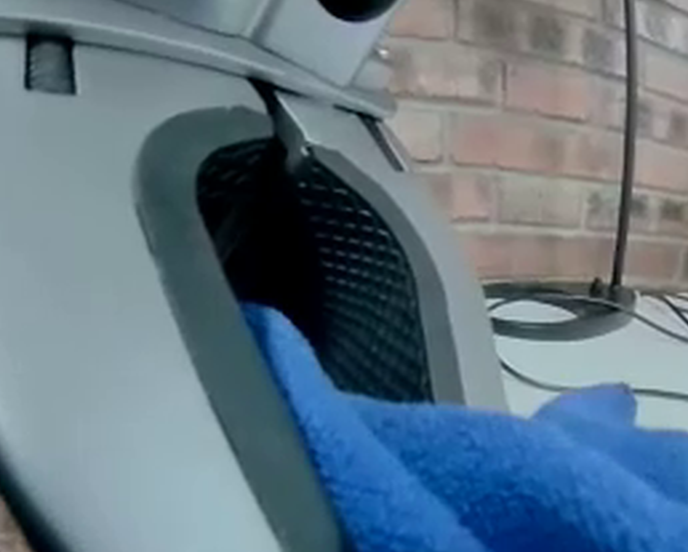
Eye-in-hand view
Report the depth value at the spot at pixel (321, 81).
98 millimeters
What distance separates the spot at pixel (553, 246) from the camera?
429 millimeters
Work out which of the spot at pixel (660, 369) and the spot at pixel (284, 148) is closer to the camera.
The spot at pixel (284, 148)
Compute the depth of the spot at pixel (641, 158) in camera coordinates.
416 millimeters
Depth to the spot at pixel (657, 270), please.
451 millimeters
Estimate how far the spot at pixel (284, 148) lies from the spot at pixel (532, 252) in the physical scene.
409 millimeters
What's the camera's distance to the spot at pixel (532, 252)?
428 millimeters
